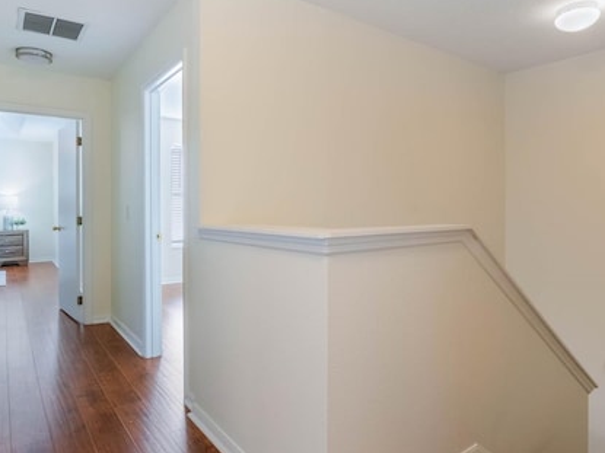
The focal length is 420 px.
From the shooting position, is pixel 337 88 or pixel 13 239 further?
pixel 13 239

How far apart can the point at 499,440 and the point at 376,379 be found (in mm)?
981

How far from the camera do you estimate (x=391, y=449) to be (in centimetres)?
165

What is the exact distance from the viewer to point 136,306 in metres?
3.42

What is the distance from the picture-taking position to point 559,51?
3.50 m

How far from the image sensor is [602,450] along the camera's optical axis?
364 centimetres

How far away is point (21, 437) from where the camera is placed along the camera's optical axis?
2.12 m

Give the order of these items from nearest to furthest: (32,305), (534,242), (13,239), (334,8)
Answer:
(334,8) < (534,242) < (32,305) < (13,239)

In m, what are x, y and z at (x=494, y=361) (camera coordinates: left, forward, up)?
(-0.92, 2.07, -0.65)

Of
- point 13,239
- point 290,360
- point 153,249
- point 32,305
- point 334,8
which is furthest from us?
point 13,239

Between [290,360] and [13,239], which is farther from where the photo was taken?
[13,239]

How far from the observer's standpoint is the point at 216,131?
225cm

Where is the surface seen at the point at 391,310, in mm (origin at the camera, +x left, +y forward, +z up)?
(-334, 1608, -317)

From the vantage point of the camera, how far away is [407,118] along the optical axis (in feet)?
10.8

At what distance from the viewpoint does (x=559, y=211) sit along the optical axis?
3.83 meters

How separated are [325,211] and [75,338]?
254 cm

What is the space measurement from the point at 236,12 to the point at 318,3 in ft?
1.99

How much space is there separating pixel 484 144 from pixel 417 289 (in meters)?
2.80

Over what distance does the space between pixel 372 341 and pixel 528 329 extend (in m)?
1.17

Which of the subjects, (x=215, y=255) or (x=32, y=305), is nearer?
(x=215, y=255)

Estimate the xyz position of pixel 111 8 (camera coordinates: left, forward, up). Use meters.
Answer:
(1.21, 2.58, 1.39)

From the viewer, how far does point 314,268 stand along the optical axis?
1463mm

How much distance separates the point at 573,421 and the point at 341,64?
2693 millimetres
